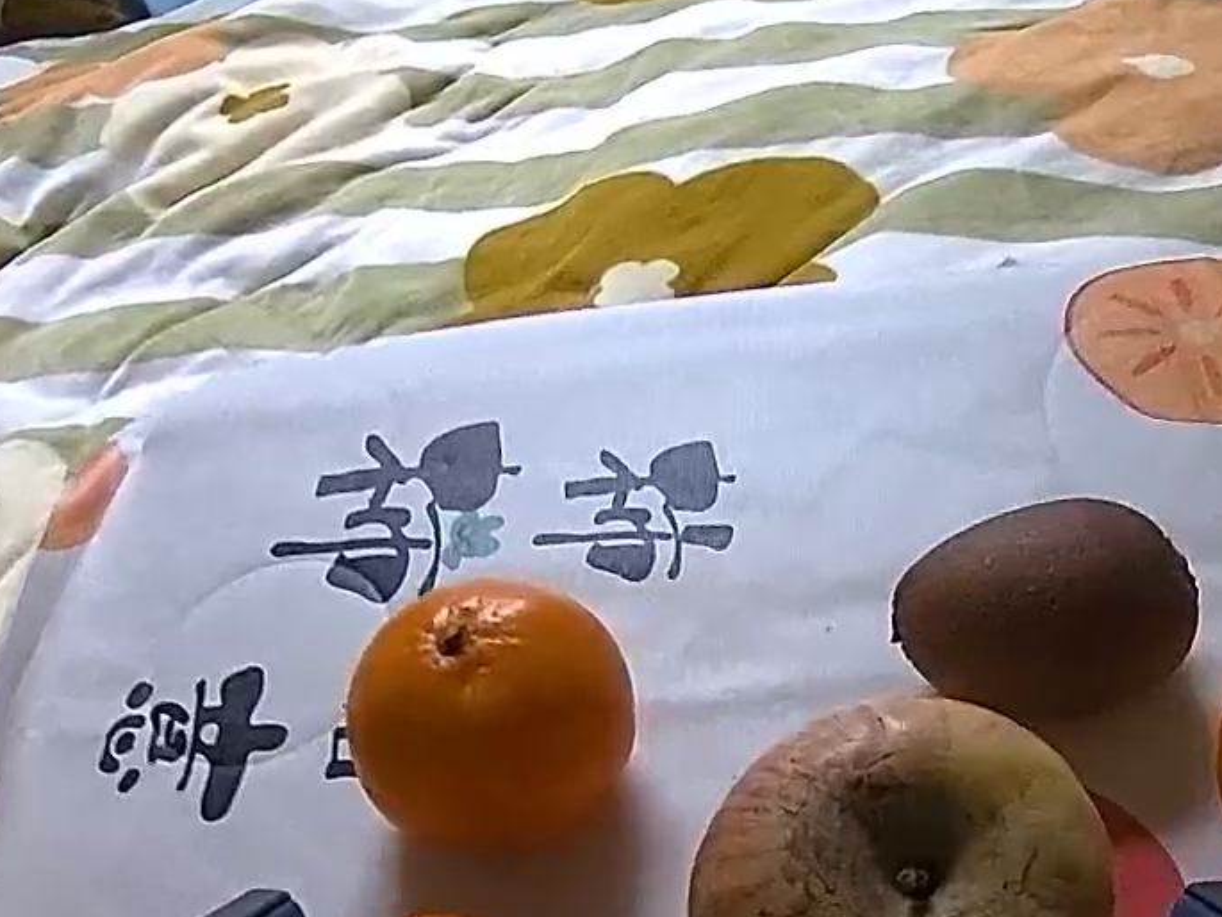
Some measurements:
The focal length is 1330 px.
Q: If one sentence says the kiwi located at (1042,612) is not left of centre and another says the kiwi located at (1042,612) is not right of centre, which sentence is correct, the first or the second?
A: the first
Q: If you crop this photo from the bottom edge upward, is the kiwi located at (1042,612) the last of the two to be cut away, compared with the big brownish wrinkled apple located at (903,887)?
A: yes
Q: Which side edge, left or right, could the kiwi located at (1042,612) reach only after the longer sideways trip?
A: left
